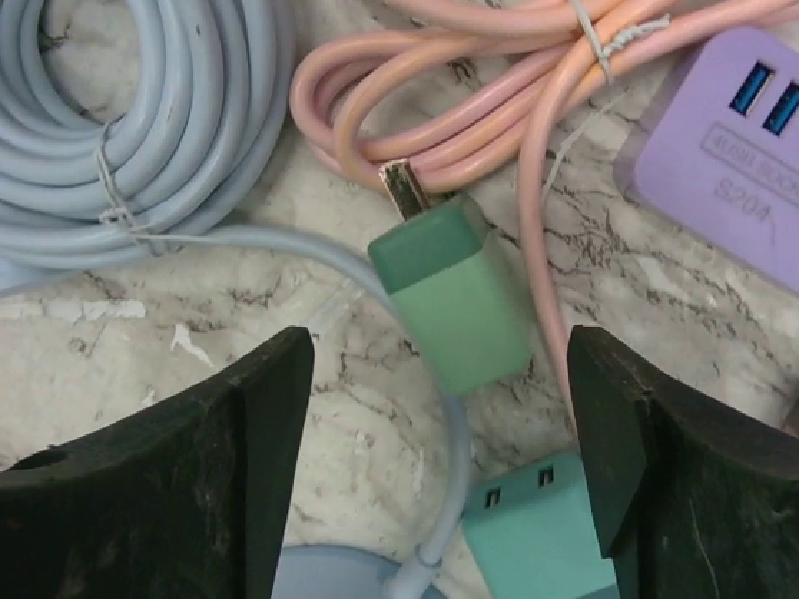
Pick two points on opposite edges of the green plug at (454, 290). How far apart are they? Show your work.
Actual span ≈ 6.6 cm
Endpoints: (387, 166), (502, 376)
Span in pixels = √((502 − 387)² + (376 − 166)²) = 239 px
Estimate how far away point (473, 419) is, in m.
0.201
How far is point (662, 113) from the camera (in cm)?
15.4
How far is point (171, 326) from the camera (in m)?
0.205
